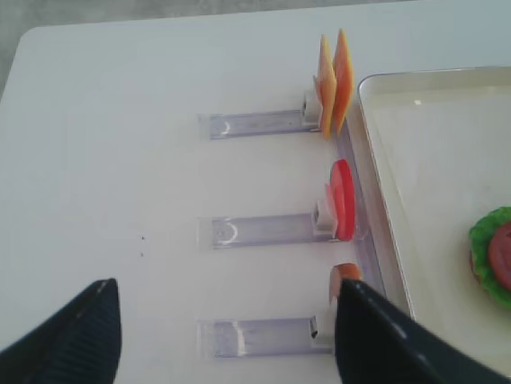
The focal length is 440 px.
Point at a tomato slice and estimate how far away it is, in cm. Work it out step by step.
Pixel: (342, 182)
Edge pixels: (339, 160), (348, 240)
Size in the image = √((348 - 339)² + (240 - 160)²) = 81 px
Real size ≈ 7.7 cm
Distance from the camera = focal length · real size / size in the image = 440 · 7.7 / 81 = 41.8 cm
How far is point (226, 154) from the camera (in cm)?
53.2
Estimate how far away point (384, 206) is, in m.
0.473
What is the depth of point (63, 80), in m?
0.617
